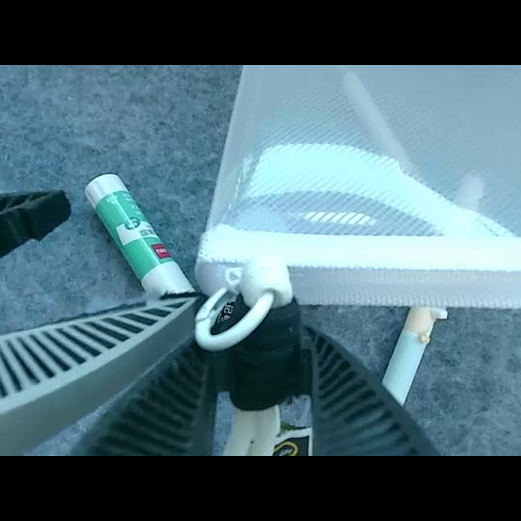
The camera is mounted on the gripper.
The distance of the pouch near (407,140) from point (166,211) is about one hundred thirty-two millimetres.
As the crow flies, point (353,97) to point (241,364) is one hundred sixty-seven millimetres.
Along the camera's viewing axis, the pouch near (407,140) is two hundred sixteen millimetres out.
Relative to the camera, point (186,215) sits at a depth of two hundred forty-five millimetres.
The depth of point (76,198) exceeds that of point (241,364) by one hundred forty-seven millimetres.
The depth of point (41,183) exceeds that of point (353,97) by forty millimetres.
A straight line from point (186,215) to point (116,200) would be thirty-eight millimetres long.
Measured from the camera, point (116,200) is two hundred forty-seven millimetres away.
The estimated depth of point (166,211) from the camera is two hundred forty-eight millimetres.
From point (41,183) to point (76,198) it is twenty-five millimetres.
